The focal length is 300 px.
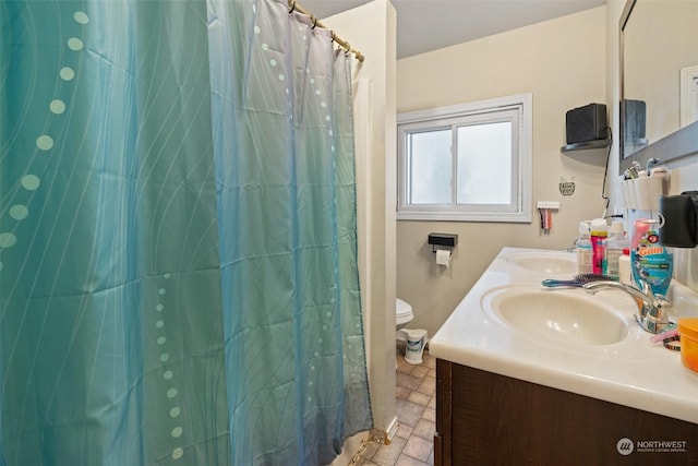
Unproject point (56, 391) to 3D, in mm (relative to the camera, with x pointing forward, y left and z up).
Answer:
(491, 481, -260)

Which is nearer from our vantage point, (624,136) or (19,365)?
(19,365)

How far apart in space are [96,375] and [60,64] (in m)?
0.51

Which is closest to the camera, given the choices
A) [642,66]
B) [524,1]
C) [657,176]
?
[657,176]

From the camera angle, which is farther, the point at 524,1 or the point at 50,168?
the point at 524,1

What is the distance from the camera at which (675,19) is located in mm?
824

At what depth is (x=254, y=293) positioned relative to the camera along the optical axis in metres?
0.88

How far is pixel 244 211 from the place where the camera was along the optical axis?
33.6 inches

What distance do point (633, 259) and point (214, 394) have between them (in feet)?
4.00

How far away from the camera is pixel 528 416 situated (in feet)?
1.93

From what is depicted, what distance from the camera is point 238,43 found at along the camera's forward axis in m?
0.83

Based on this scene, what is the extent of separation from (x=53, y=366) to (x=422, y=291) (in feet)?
7.58

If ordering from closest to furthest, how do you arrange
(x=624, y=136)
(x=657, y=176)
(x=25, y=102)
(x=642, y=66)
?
(x=25, y=102), (x=657, y=176), (x=642, y=66), (x=624, y=136)

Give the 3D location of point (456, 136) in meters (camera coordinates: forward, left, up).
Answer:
(2.39, -0.86, 0.76)

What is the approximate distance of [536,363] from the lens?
22.3 inches

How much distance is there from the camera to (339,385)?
1.18 meters

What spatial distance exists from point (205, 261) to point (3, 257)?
31cm

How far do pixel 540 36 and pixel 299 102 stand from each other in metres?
1.96

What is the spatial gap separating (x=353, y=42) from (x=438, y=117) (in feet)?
3.77

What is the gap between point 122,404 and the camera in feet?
1.80

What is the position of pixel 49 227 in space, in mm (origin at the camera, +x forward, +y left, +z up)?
(479, 479, 9)

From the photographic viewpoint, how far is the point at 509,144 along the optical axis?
2209 millimetres

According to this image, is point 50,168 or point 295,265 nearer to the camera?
point 50,168
